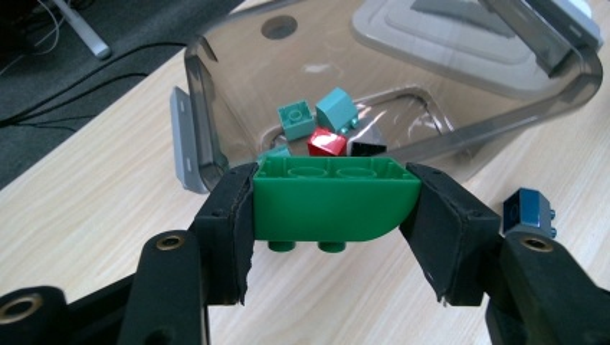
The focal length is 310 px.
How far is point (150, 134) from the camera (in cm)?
36.5
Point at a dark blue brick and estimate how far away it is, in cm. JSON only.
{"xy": [530, 212], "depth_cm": 23.9}
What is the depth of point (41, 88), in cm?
136.9
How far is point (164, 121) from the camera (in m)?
0.371
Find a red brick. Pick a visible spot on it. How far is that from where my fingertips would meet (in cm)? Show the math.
Where the fingertips would meet: pixel (331, 193), depth: about 11.4 cm
Red brick: pixel (327, 141), depth: about 28.5 cm
Forward = object depth - fingertip depth = 28.5 - 11.4 = 17.1 cm
Right of the fingertips: about 1.1 cm
Down from the fingertips: about -3.6 cm
Distance = sqrt(forward^2 + right^2 + down^2) = sqrt(17.1^2 + 1.1^2 + (-3.6)^2) = 17.5 cm
